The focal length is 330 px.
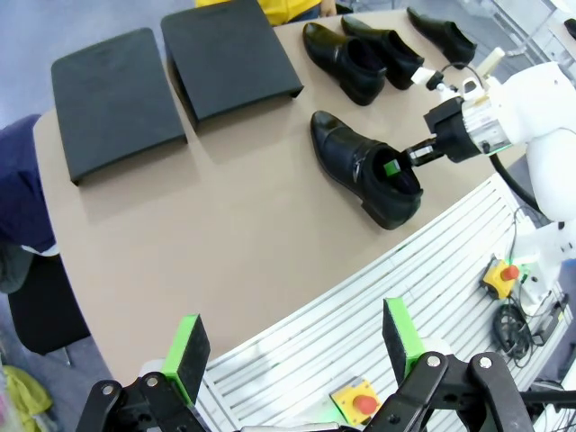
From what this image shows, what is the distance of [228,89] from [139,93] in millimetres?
159

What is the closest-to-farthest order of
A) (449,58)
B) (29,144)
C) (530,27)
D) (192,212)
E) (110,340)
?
1. (110,340)
2. (192,212)
3. (29,144)
4. (449,58)
5. (530,27)

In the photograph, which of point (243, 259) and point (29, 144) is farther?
point (29, 144)

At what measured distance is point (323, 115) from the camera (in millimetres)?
612

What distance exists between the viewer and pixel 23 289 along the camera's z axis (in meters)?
0.845

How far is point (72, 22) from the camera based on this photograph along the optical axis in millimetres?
1646

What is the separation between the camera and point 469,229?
0.809 metres

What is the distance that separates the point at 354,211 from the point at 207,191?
0.879 feet

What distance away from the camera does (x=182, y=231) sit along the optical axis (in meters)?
0.523

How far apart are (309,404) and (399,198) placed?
444 millimetres

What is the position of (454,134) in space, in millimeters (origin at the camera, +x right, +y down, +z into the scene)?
(228, -122, 412)

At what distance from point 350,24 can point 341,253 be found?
1.959ft

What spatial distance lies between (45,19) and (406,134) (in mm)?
2718

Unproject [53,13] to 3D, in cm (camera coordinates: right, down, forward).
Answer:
(-186.1, -161.7, 165.3)

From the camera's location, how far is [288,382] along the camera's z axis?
60.7 cm

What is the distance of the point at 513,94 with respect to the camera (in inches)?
12.69

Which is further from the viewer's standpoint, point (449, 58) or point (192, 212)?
point (449, 58)

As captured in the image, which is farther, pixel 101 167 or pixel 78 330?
pixel 78 330

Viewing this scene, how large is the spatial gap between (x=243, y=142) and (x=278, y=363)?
1.441ft

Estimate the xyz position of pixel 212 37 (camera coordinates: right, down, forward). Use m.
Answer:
(-0.154, -0.354, 0.550)

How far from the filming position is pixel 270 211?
1.858ft

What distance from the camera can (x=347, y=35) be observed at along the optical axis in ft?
2.463

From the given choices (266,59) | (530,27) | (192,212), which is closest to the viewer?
(192,212)
